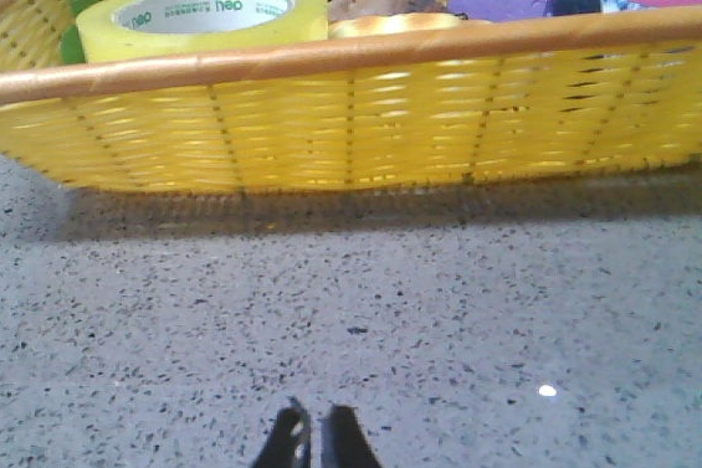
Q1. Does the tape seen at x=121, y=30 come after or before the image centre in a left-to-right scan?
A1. Before

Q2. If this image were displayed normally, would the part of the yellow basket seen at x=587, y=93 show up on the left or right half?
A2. Right

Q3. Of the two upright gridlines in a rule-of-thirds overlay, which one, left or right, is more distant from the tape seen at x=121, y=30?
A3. Right

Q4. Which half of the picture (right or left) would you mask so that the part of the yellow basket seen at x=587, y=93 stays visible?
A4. Left

